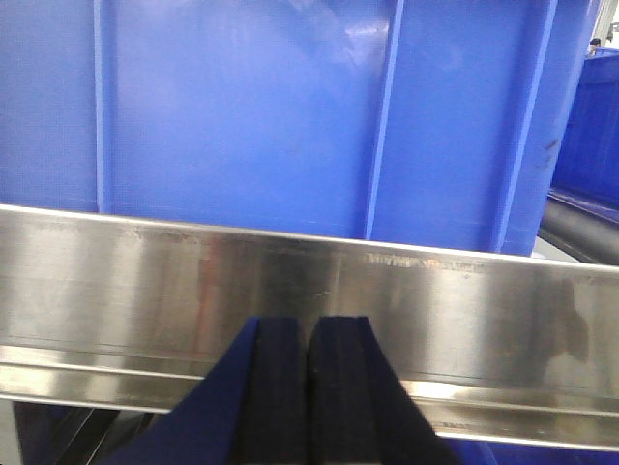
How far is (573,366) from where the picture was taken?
0.231 metres

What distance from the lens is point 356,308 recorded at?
0.229 meters

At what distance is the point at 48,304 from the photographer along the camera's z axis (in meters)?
0.229

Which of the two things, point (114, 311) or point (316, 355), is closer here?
point (316, 355)

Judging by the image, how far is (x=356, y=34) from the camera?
0.218 meters

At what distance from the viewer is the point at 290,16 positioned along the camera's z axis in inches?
8.58

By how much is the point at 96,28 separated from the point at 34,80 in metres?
0.042

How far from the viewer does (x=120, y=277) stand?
0.747 ft

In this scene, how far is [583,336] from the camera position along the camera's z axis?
22.8 centimetres

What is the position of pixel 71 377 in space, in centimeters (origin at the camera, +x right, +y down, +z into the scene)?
(-11.0, 8.0, 23.5)

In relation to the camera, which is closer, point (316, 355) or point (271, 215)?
point (316, 355)

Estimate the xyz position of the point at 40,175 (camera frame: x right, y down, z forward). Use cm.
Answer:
(-12.7, -1.8, 23.8)

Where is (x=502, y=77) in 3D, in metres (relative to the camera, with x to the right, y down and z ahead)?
(0.095, -0.062, 0.224)

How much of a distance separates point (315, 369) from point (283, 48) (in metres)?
0.165

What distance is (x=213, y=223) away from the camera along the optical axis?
0.783 feet

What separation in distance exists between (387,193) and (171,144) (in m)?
0.108

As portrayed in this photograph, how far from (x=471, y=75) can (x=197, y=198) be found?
0.469 ft

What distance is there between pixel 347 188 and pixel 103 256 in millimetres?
121

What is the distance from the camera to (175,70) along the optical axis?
22.3 centimetres

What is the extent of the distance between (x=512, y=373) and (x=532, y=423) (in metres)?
0.029
